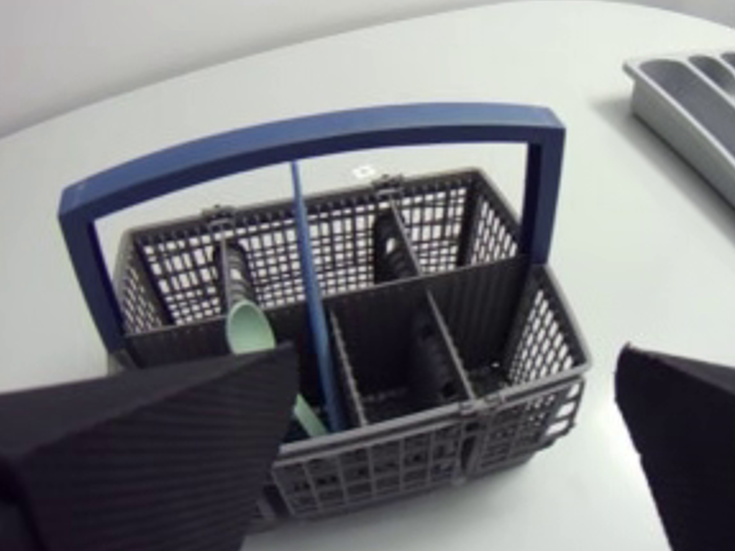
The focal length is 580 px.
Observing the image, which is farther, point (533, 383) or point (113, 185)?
point (533, 383)

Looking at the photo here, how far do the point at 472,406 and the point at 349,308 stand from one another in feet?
0.267

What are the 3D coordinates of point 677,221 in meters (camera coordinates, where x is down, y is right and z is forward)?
(-0.045, 0.281, 0.473)

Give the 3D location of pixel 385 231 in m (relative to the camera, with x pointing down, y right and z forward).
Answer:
(-0.026, 0.011, 0.346)

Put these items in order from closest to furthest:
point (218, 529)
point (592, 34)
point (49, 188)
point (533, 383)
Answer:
point (218, 529), point (533, 383), point (49, 188), point (592, 34)

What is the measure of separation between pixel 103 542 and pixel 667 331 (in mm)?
427

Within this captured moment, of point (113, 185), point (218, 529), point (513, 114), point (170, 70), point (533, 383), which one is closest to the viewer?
point (218, 529)

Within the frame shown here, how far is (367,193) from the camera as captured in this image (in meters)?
0.331

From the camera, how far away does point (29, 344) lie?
40.0 centimetres

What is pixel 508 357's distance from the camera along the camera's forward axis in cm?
35.0

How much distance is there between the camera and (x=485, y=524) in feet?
1.042

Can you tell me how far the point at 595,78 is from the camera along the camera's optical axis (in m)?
0.631

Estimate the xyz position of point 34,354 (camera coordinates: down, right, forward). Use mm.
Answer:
(66, -259, 395)

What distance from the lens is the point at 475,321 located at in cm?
32.8

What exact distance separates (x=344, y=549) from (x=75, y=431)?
0.967 feet

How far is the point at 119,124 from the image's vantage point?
579mm

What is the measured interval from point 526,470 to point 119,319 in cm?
24.9

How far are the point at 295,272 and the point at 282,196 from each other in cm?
15.5

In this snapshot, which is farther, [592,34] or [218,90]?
[592,34]

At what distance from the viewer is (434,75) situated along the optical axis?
62.7 centimetres

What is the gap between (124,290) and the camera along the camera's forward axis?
29.0 centimetres

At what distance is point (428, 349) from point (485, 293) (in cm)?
4.6

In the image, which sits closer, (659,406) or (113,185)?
(659,406)
